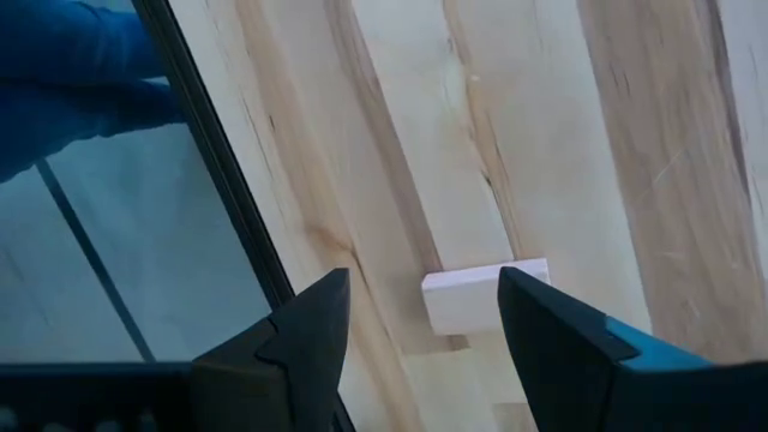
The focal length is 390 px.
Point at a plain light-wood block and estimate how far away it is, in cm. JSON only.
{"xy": [460, 292], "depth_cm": 19.1}
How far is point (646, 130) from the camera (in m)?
0.16
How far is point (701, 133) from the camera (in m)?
0.15
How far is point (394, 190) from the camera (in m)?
0.20
